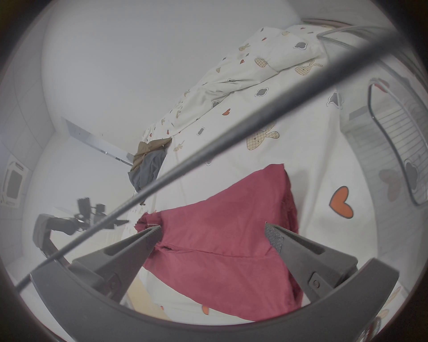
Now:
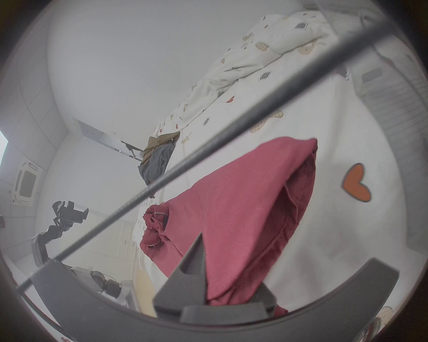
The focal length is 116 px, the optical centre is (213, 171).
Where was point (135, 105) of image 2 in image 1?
[125, 107]
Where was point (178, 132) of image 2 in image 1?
[170, 138]
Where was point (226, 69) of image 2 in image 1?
[223, 81]
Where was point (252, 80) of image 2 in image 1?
[248, 95]
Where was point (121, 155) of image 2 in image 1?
[107, 157]
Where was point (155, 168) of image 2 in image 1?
[146, 175]
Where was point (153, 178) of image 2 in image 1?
[144, 185]
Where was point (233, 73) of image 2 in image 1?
[230, 86]
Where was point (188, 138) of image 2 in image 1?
[181, 146]
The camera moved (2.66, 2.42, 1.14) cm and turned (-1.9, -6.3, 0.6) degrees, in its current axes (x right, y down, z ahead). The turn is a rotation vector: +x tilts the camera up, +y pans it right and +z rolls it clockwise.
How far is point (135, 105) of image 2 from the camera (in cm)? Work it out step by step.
Same point in image 1: (125, 107)
Lens distortion: too large to triangulate
Depth by eye ≈ 116.5 cm
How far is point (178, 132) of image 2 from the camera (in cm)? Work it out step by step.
Same point in image 1: (170, 138)
Lens distortion: small
Without the rotation = (170, 138) rotated by (1.9, 6.3, -0.6) degrees = (183, 135)
Disparity in x = 183 − 178 = 5 px, too small to triangulate
Depth by eye ≈ 78.4 cm
